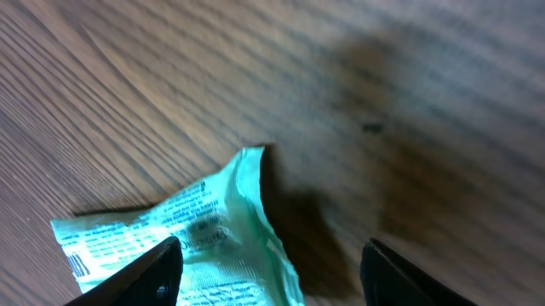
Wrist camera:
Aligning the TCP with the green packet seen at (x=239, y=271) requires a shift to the left.
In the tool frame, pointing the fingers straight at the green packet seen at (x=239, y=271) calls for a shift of 0.5 inches left and 0.9 inches down.
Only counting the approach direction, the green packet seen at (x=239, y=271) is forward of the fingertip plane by 0.5 inches.
